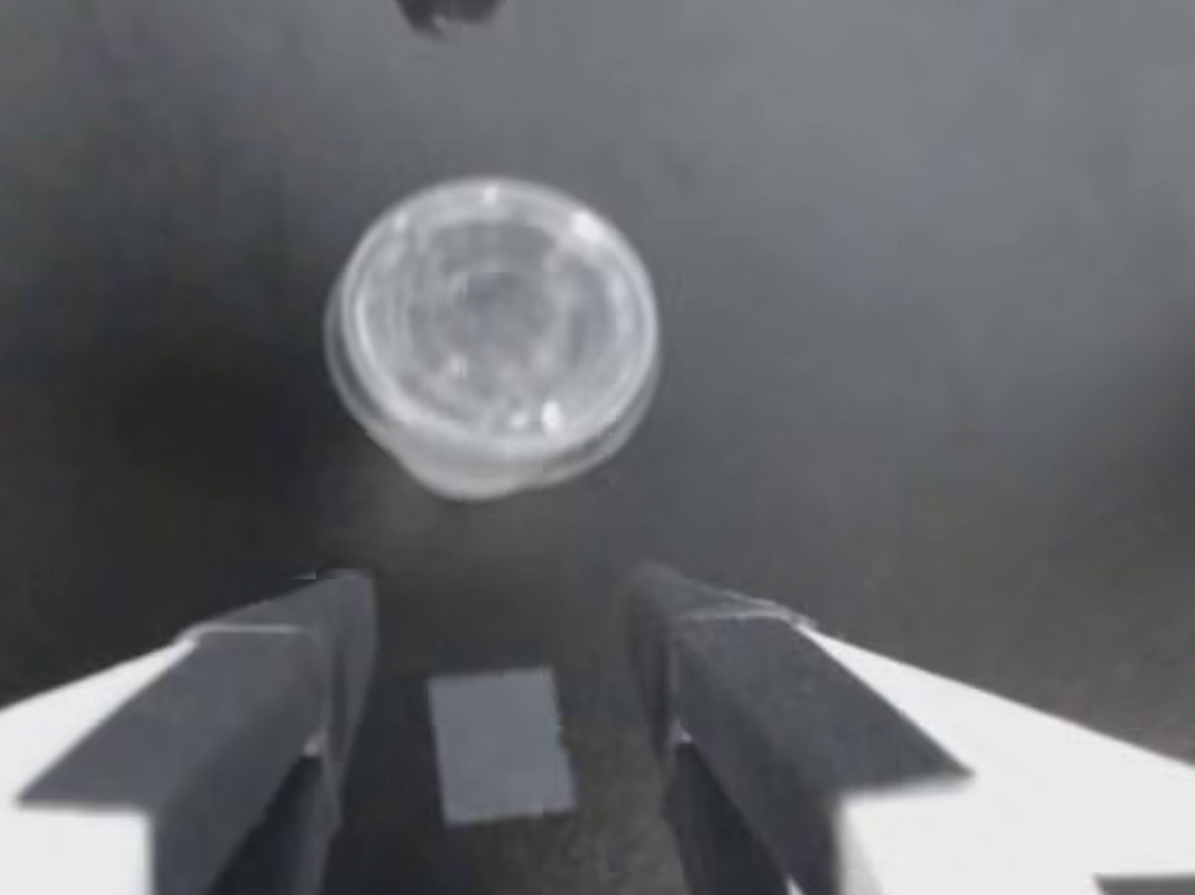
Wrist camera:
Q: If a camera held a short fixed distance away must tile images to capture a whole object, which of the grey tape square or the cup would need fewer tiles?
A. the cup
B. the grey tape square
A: B
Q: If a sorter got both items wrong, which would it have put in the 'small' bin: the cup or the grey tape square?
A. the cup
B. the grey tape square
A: A
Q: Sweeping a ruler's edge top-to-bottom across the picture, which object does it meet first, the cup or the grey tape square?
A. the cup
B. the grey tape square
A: A
